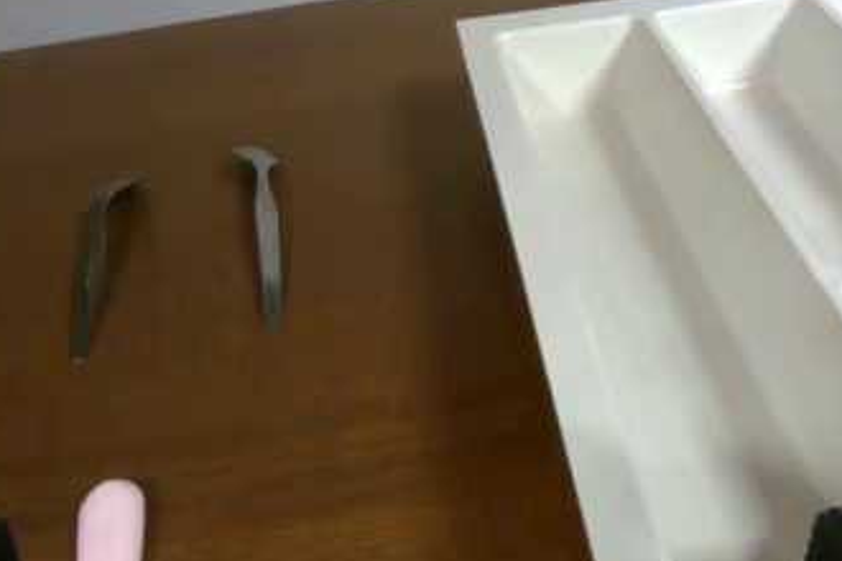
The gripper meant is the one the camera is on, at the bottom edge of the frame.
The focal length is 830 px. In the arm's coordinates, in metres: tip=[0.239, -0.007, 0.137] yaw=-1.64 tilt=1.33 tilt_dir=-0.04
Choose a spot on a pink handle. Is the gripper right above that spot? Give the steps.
Pink handle: at (113, 506)
Spot straight below the gripper: below the image
Gap right in the image ≈ -0.118 m
Gap up in the image ≈ 0.107 m
Image right, in the arm's axes = (cos(yaw), sin(yaw)) = (cos(-1.64), sin(-1.64)) = (-0.069, -0.998)
Image up, in the arm's axes = (-sin(yaw), cos(yaw)) = (0.998, -0.069)
Move = gap right * image right + gap up * image up = -0.118 * (-0.069, -0.998) + 0.107 * (0.998, -0.069) = (0.115, 0.110) m
New position = tip + move = (0.239, -0.007) + (0.115, 0.110) = (0.354, 0.103) m
Distance to move = sqrt(0.115^2 + 0.110^2) = 0.159 m
Lined up (within 0.02 m)? 0.159 >= 0.02, so no
